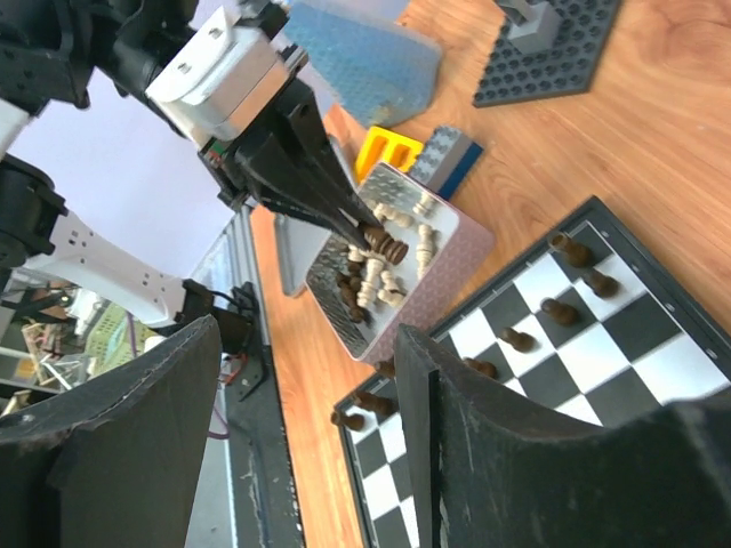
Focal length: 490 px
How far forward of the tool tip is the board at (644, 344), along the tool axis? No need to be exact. 0.08 metres more.
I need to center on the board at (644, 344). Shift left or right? Easy: right.
